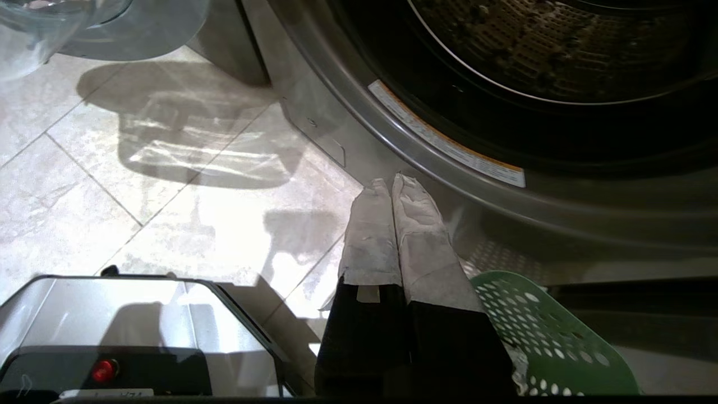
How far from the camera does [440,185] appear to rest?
20.76 inches

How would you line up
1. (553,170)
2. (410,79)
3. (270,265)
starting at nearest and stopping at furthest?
1. (553,170)
2. (410,79)
3. (270,265)

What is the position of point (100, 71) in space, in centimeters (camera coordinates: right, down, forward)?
(-63.3, -31.8, 88.7)

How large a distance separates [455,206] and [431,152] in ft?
0.324

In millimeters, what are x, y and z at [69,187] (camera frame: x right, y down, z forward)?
(-647, -31, 807)

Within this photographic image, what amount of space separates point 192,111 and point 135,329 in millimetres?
543

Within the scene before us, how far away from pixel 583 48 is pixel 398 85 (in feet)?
1.249

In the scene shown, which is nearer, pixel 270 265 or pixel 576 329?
pixel 576 329

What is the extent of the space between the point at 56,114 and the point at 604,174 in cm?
109.2

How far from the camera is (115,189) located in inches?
31.86

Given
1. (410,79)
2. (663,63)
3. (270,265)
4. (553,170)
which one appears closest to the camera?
(553,170)

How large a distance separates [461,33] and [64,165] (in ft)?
2.913

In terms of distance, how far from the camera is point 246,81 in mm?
874

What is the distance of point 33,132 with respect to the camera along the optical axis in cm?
83.9

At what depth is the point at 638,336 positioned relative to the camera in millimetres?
500

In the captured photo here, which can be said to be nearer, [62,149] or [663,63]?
[663,63]

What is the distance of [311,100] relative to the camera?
1.993ft

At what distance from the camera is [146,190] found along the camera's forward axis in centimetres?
81.2

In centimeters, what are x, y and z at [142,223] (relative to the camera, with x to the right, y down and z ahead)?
(-47.1, 4.9, 79.1)

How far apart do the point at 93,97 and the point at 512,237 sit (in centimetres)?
97.3

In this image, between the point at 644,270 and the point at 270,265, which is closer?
the point at 644,270

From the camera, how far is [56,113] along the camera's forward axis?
854mm

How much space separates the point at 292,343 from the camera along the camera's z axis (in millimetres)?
736
